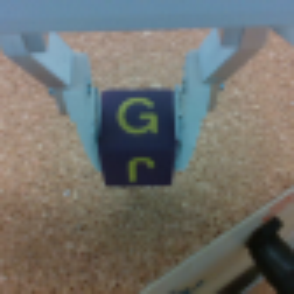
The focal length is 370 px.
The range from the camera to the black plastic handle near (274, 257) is 279 millimeters.
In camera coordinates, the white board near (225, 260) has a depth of 315 millimeters.
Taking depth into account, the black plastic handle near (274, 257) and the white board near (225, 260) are 48 millimeters apart.
